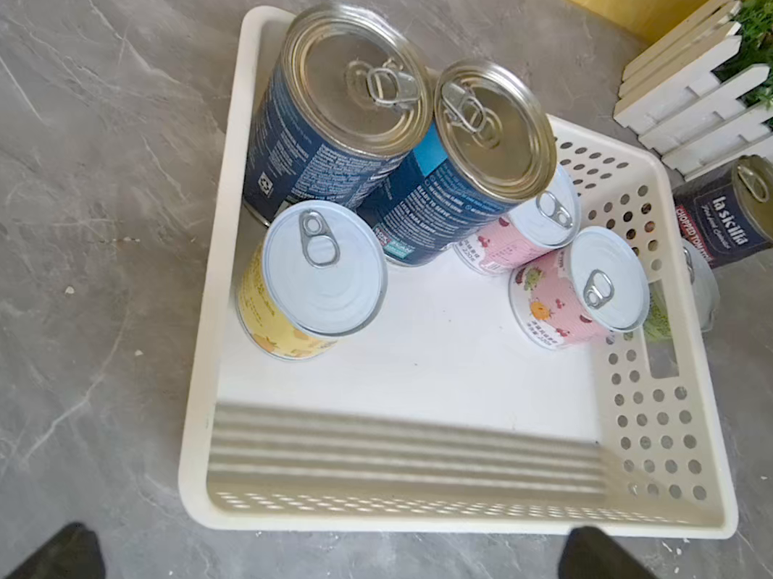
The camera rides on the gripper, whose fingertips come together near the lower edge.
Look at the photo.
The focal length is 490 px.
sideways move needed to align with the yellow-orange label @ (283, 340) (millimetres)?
Just about 22 mm to the left.

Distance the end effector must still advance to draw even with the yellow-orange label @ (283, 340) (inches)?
About 6.7 in.

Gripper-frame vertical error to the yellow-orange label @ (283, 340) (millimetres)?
Go 66 mm down.

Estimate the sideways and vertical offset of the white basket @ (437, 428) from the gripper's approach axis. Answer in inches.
Move the gripper 3.1 in to the right and 5.9 in down.

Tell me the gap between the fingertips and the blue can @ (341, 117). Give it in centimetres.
Around 19.3 cm, I'd say.

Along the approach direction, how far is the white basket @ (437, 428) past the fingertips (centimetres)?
It's 19.2 cm.

